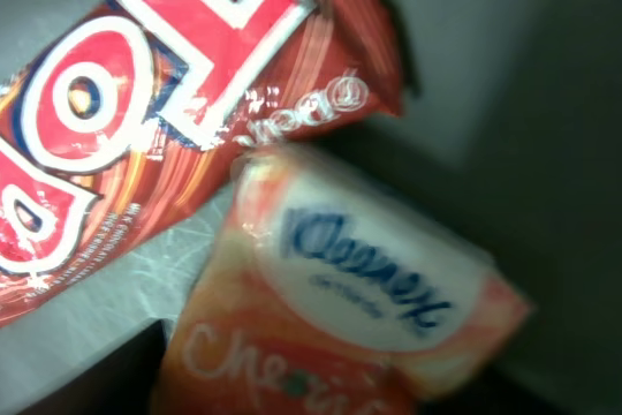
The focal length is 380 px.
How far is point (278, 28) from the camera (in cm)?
6.3
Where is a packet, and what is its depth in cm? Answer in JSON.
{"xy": [179, 82], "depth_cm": 6.7}
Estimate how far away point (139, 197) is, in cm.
7.8
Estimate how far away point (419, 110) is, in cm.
8.3
